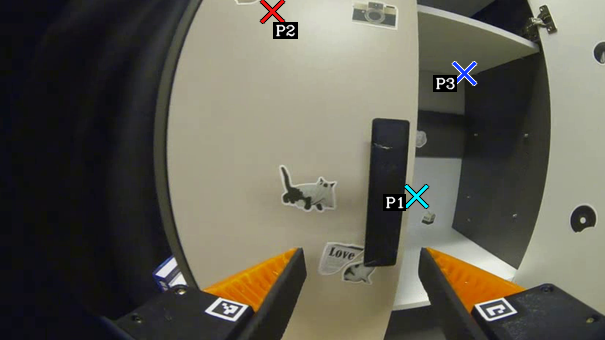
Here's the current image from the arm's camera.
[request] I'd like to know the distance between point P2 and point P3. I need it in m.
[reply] ~0.458 m
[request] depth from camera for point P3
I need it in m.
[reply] ~0.396 m
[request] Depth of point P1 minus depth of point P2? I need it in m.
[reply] ~0.327 m
